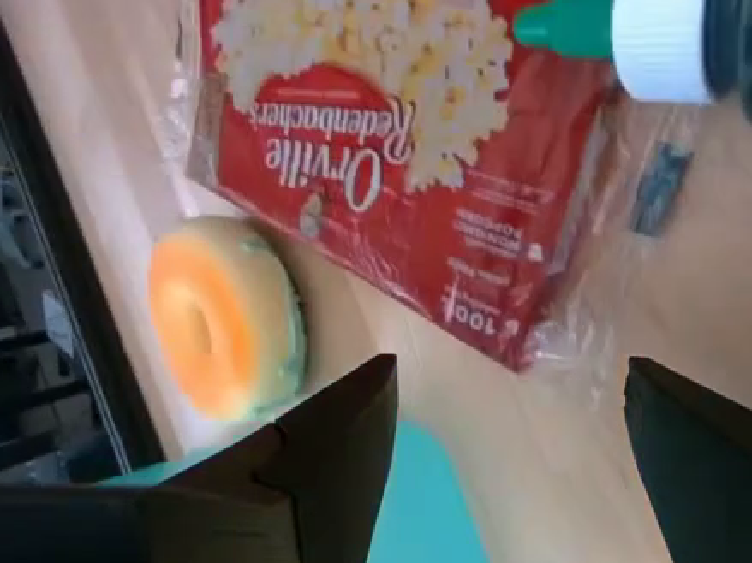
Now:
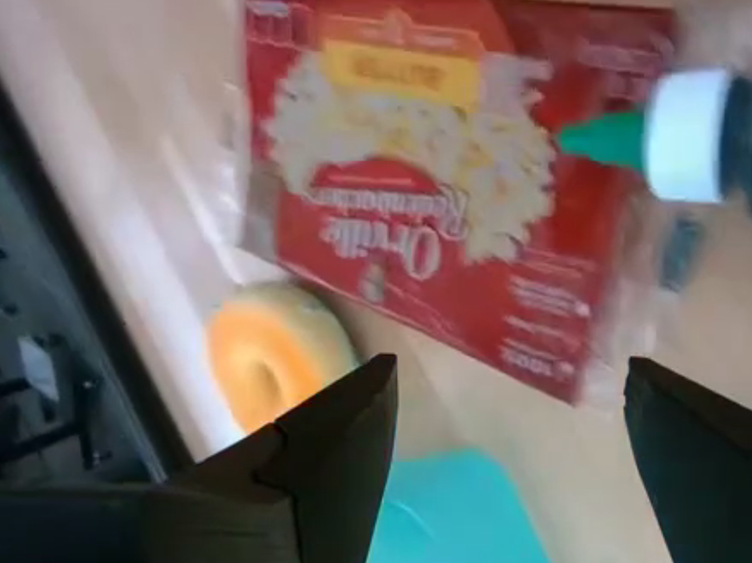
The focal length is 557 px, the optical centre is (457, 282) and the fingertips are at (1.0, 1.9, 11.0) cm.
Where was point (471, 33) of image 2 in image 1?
out of view
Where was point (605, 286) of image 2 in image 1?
[562, 223]
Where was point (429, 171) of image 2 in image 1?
[375, 80]
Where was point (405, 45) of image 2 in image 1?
out of view
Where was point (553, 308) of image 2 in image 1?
[500, 249]
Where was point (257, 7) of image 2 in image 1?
out of view
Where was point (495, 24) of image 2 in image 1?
out of view
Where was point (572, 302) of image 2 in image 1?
[522, 241]
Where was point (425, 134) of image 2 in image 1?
[375, 34]
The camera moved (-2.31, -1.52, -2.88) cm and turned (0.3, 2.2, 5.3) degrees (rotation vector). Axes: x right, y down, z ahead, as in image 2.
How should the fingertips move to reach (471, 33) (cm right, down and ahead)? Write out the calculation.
Same point in image 1: out of view, so can't triangulate
Estimated depth ~ 15.3 cm
Right of the camera = (x - centre x) * depth / focal length = (471 - 457) * 15.3 / 557 = 0.4 cm
Down from the camera = (y - centre y) * depth / focal length = (33 - 282) * 15.3 / 557 = -6.8 cm
From the fingertips = (right, down, depth) - fingertips = (0.4, -6.8, 15.3) - (1.0, 1.9, 11.0) = (-0.6, -8.7, 4.3) cm
If I closed now, would that point be between the fingertips? no
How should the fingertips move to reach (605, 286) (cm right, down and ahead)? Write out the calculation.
Same point in image 1: (562, 223)
Lens distortion: small
With the camera's turn undone = (562, 223) rotated by (-0.3, -2.2, -5.3) degrees = (534, 218)
Shift in x = 534 - 605 = -71 px
Pixels from centre = 534 - 457 = 77 px
Depth = (focal length * move right - pixels from centre * move ahead) / shift = (557 * (-2.31) - 77 * (-2.88)) / (-71) = (-1286.67 - (-221.76)) / (-71) = -1064.91 / (-71) = 15.0 cm
Right of the camera = (x - centre x) * depth / focal length = (605 - 457) * 15.0 / 557 = 4.0 cm
Down from the camera = (y - centre y) * depth / focal length = (286 - 282) * 15.0 / 557 = 0.1 cm
From the fingertips = (right, down, depth) - fingertips = (4.0, 0.1, 15.0) - (1.0, 1.9, 11.0) = (3.0, -1.8, 4.0) cm
If I closed now, would that point be between the fingertips? no
